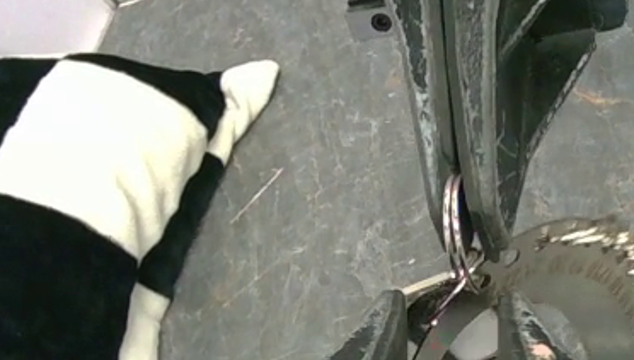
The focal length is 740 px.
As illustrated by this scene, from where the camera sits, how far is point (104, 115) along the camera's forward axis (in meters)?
0.657

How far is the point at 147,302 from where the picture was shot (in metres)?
0.647

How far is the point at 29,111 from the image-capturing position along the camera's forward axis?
64.1 centimetres

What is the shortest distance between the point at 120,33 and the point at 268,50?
0.887 ft

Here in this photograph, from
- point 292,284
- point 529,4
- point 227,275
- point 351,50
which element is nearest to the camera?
point 529,4

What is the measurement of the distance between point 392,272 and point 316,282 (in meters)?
0.068

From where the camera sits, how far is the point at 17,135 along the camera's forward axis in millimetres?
627

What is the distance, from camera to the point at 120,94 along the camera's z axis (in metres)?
0.670

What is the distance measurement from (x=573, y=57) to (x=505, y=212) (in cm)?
6.0

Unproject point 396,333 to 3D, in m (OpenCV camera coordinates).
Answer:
(0.013, 0.025, 0.119)

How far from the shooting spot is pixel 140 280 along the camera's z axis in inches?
25.45

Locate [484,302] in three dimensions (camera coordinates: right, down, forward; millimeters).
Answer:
(35, 26, 151)

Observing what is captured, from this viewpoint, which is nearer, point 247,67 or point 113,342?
point 113,342

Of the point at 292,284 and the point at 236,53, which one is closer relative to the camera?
the point at 292,284

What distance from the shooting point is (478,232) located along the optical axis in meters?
0.141

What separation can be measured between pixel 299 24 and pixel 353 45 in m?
0.093

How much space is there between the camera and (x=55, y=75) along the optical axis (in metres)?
0.668

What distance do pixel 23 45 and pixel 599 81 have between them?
0.690 metres

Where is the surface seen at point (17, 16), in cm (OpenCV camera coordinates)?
(-34.5, -19.2, 96.3)

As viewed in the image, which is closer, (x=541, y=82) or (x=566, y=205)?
(x=541, y=82)

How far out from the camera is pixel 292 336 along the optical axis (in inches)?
23.11

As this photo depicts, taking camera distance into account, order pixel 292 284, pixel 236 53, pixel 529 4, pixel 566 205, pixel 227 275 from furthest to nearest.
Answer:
pixel 236 53
pixel 227 275
pixel 292 284
pixel 566 205
pixel 529 4

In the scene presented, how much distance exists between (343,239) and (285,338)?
0.093 metres
